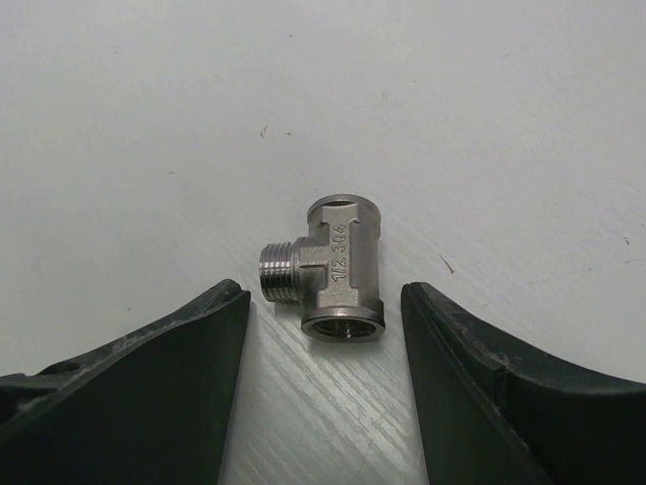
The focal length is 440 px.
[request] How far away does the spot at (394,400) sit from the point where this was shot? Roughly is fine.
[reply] 14 centimeters
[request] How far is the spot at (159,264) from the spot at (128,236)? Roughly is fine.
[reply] 2 centimeters
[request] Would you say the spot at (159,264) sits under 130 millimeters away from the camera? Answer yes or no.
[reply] no
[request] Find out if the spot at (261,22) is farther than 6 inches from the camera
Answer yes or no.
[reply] yes
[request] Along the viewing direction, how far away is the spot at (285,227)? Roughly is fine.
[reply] 17 centimeters
